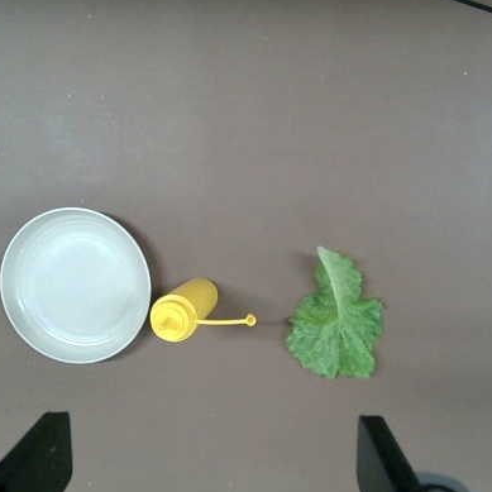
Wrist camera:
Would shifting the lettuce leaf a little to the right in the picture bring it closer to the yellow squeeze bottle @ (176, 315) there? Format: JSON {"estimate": "no"}
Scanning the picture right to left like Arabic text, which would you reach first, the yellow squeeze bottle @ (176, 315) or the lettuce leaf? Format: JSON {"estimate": "the lettuce leaf"}
